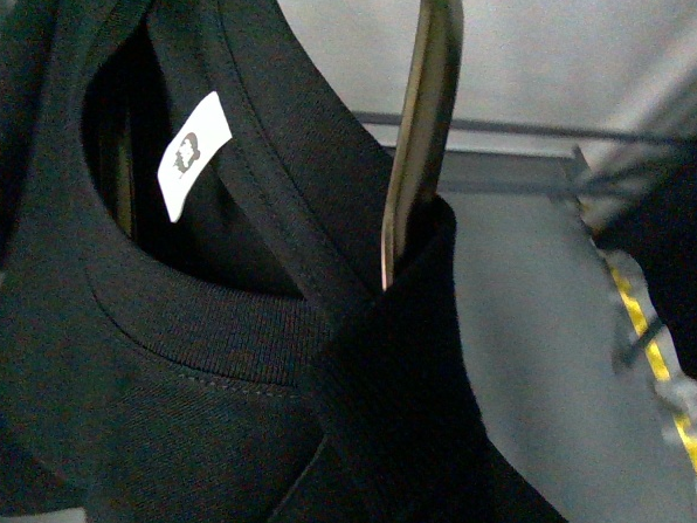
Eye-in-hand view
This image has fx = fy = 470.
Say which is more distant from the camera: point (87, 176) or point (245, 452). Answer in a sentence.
As for point (87, 176) and point (245, 452), the farther away is point (87, 176).

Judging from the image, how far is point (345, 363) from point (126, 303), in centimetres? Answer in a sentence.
The direct distance between point (345, 363) and point (126, 303) works out to 6 centimeters.

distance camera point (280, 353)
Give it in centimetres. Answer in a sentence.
The range from the camera to point (280, 353) is 9 centimeters.

